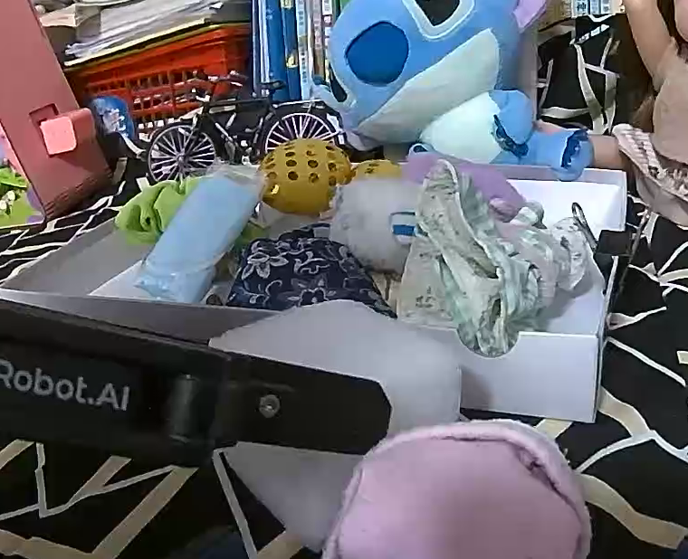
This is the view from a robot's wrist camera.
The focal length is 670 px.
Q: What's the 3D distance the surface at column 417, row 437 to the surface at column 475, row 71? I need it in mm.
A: ~336 millimeters
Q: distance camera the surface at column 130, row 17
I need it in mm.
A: ~611 millimeters
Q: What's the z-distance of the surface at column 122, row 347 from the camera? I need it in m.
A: ~0.109 meters
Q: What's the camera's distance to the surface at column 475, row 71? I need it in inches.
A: ~16.6 inches
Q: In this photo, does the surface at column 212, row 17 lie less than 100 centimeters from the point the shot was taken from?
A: yes
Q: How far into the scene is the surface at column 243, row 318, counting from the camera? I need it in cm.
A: ~25.7 centimeters
